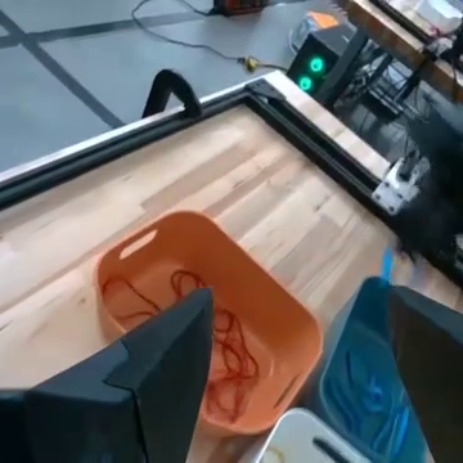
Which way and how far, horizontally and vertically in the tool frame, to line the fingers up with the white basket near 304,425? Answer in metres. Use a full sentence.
The in-plane displacement from the gripper axis to the white basket near 304,425 amounts to 0.021 metres to the right and 0.222 metres down.

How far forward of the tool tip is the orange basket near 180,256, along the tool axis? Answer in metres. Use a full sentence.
Along where the gripper points, the separation between its tips and the orange basket near 180,256 is 0.336 metres.

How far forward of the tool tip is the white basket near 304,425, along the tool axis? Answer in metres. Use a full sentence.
Along where the gripper points, the separation between its tips and the white basket near 304,425 is 0.185 metres.

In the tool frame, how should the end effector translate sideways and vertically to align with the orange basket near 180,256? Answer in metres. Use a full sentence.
To center the orange basket near 180,256 on the tool axis, the gripper moves 0.109 metres to the left and 0.128 metres down.

